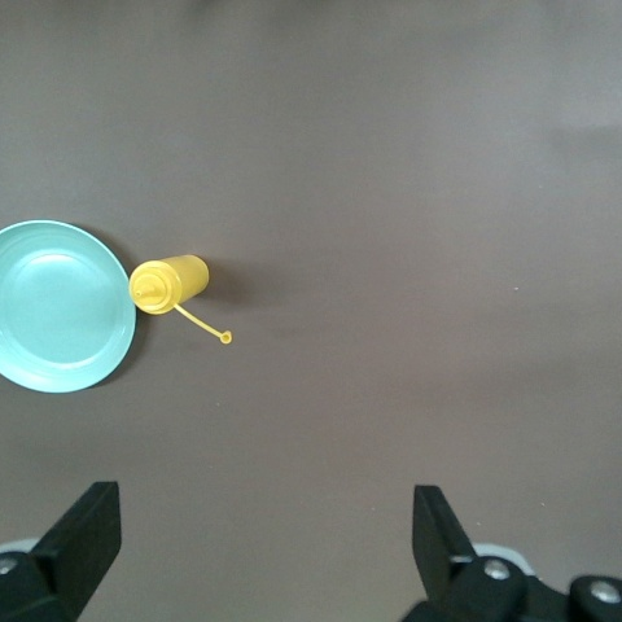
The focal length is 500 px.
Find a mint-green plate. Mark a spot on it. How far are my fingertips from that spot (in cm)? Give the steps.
Where the fingertips would meet: at (271, 495), depth ≈ 16.4 cm
Mint-green plate: at (48, 307), depth ≈ 58.6 cm
Ahead = object depth - fingertip depth = 58.6 - 16.4 = 42.2 cm
Right of the fingertips ≈ -28.9 cm
Down from the fingertips ≈ -6.6 cm
Straight-line distance = √(ahead² + right² + down²) = √(42.2² + (-28.9)² + (-6.6)²) = 51.6 cm
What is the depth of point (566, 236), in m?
0.572
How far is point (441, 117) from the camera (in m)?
0.550
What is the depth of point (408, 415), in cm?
61.1
